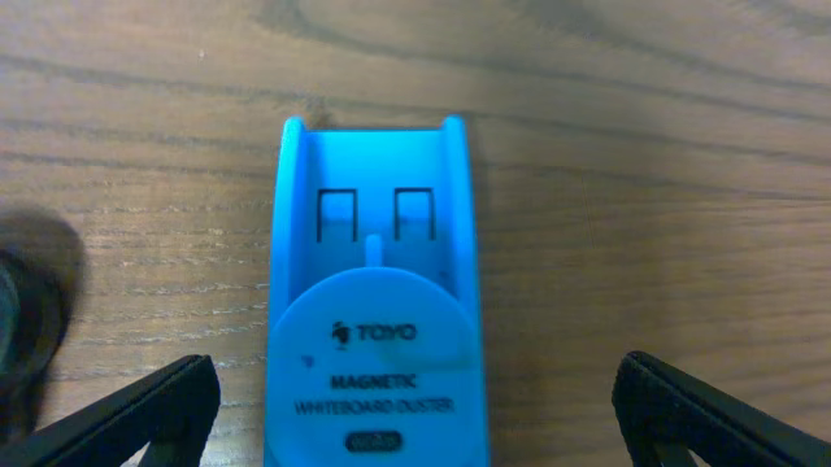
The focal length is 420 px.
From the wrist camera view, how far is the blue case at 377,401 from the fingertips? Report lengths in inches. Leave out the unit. 0.3
